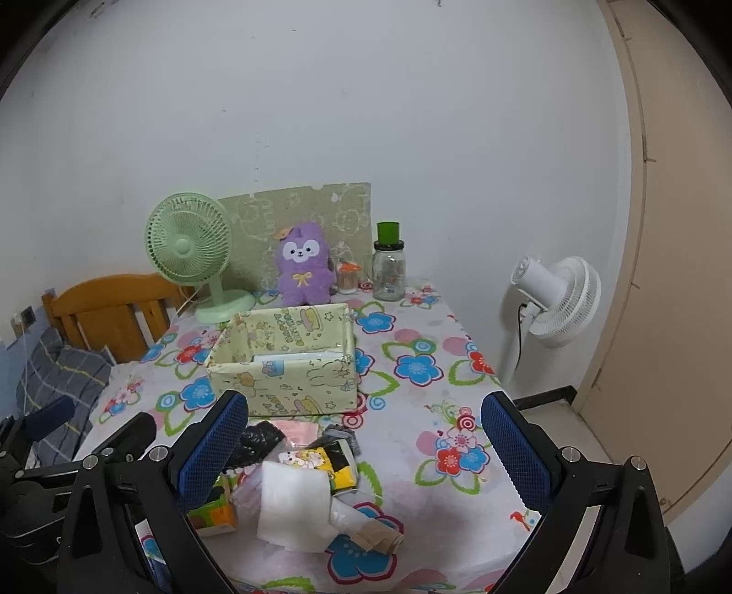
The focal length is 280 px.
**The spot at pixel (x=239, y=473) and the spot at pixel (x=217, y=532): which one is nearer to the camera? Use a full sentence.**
Of the spot at pixel (x=239, y=473) and the spot at pixel (x=217, y=532), the shallower in depth is the spot at pixel (x=217, y=532).

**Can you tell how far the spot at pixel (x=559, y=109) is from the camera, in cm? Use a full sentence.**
In this image, the depth of the spot at pixel (x=559, y=109) is roughly 57 cm.

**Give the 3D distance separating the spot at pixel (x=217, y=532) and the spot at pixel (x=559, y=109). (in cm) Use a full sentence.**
Going straight from the spot at pixel (x=217, y=532) to the spot at pixel (x=559, y=109) covers 126 cm.

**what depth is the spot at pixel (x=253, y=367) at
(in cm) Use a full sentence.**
The distance between the lens and the spot at pixel (x=253, y=367) is 32 cm.

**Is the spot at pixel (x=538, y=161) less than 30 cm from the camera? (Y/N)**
N

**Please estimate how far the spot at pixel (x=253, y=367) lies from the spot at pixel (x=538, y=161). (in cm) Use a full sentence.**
A straight line from the spot at pixel (x=253, y=367) to the spot at pixel (x=538, y=161) would be 94 cm long.

